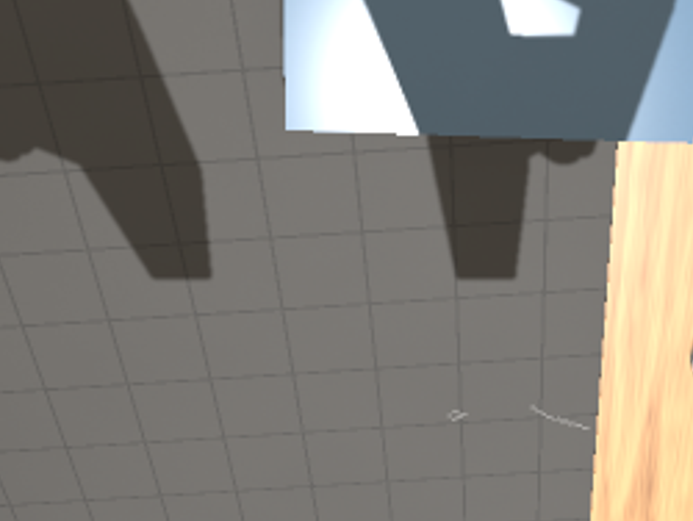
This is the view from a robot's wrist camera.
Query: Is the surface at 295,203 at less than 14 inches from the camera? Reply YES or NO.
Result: YES.
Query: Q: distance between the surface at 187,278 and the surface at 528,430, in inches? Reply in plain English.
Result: About 2.7 inches, straight-line.
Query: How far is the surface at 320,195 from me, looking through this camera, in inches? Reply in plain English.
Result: Roughly 6.0 inches from the viewpoint.
